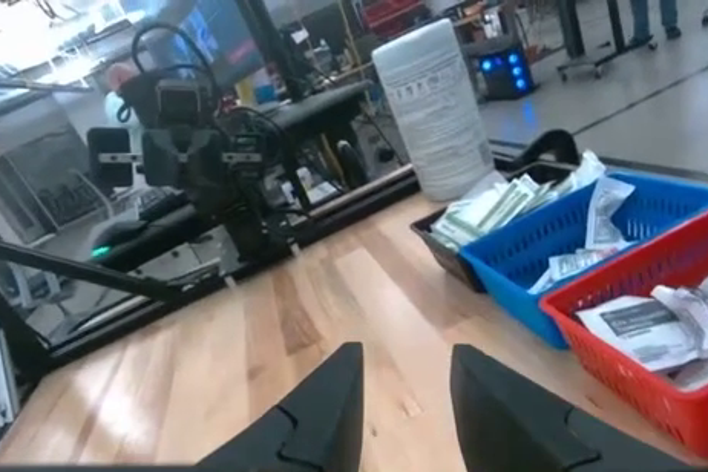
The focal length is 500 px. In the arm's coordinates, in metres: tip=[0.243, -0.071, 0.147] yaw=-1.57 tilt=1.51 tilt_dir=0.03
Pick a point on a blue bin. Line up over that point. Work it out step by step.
Blue bin: pixel (508, 255)
Spot straight below the gripper: below the image
Error right in the image ~ 0.065 m
Error up in the image ~ 0.291 m
Image right, in the arm's axes = (cos(yaw), sin(yaw)) = (cos(-1.57), sin(-1.57)) = (0.001, -1.000)
Image up, in the arm's axes = (-sin(yaw), cos(yaw)) = (1.000, 0.001)
Move = error right * image right + error up * image up = 0.065 * (0.001, -1.000) + 0.291 * (1.000, 0.001) = (0.291, -0.065) m
New position = tip + move = (0.243, -0.071) + (0.291, -0.065) = (0.534, -0.136) m
Distance to move = sqrt(0.291**2 + (-0.065)**2) = 0.298 m
Lined up to begin with (within 0.02 m)? 0.298 >= 0.02, so no
